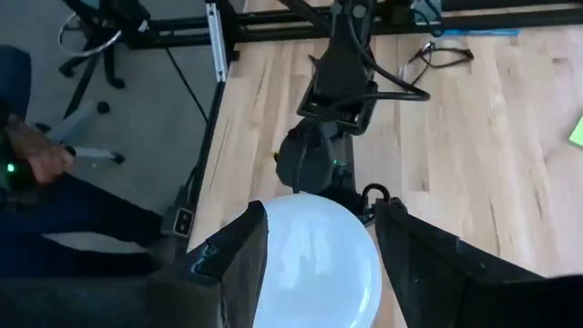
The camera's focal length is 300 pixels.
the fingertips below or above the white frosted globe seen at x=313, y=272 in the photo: above
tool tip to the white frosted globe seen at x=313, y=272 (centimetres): 7.9
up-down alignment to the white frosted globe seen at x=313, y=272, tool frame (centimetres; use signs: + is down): 6.5
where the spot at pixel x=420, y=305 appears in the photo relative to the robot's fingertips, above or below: below
